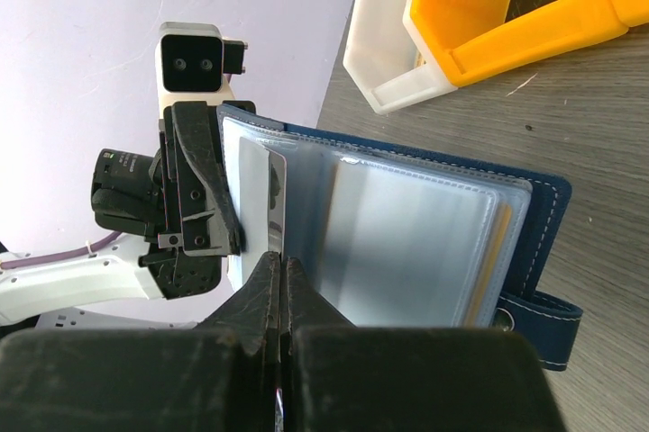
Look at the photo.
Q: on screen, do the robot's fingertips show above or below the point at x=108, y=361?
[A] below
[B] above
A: B
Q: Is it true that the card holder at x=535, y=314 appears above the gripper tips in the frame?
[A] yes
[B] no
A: B
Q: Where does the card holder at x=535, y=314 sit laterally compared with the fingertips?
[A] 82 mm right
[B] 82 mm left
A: A
